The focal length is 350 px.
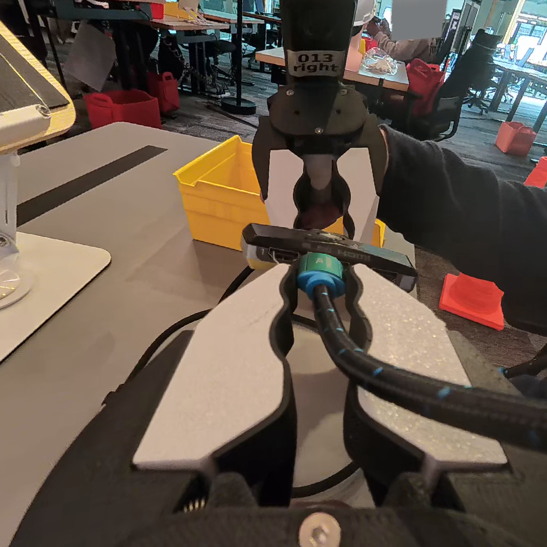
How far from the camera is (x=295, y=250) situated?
171 millimetres

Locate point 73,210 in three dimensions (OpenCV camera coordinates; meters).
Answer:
(-0.301, -0.093, 0.597)

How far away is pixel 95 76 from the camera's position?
11.196 ft

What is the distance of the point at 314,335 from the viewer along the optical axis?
0.406 metres

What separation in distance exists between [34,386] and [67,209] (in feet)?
1.118

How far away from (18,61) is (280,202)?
371 millimetres

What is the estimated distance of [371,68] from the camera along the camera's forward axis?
1.844 meters

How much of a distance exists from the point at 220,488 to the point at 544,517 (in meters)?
0.052

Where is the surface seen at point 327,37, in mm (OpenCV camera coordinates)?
(37, -148, 227)

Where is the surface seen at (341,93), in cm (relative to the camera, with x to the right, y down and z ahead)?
(5.4, -13.6, 26.9)

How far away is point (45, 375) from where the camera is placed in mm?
351

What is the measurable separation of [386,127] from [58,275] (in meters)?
0.415

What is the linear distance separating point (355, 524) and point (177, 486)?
1.21 inches

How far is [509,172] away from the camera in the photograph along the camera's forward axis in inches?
131.95

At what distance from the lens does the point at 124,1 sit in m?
2.593

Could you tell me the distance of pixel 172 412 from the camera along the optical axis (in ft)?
0.240

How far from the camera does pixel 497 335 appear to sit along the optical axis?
142.7 cm
